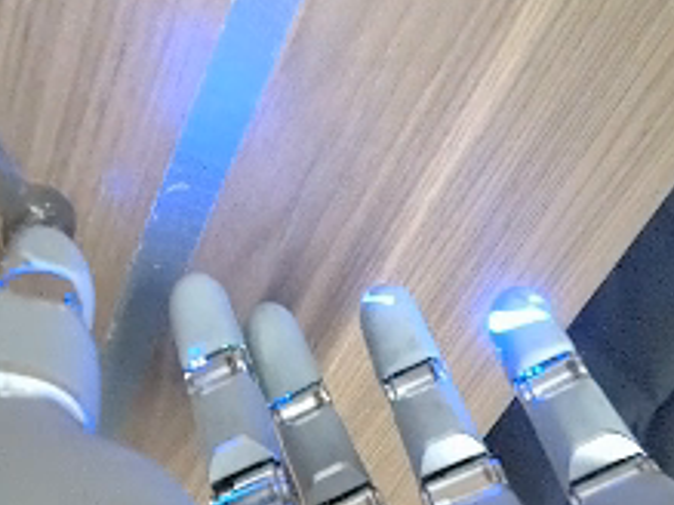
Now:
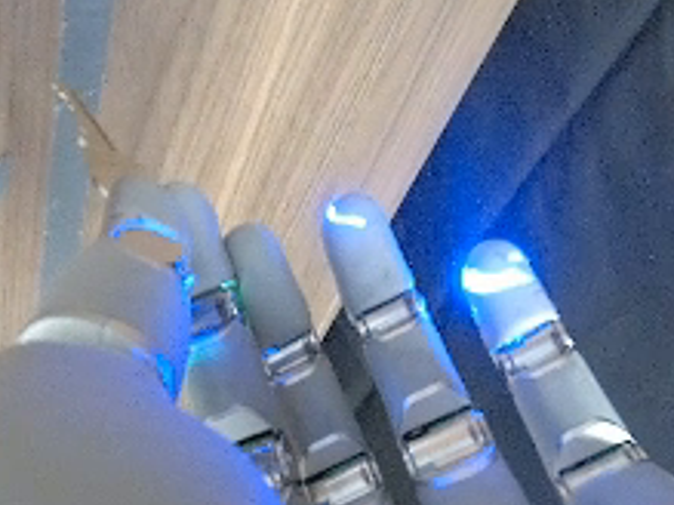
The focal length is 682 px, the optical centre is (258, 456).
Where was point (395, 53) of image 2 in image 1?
[387, 450]
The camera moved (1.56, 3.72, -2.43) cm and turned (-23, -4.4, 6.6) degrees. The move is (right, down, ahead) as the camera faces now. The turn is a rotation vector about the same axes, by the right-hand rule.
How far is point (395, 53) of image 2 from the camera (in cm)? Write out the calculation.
Same point in image 1: (387, 450)
Lens distortion: small, but non-square pixels can throw off triangulation
Estimated depth ≈ 34.5 cm
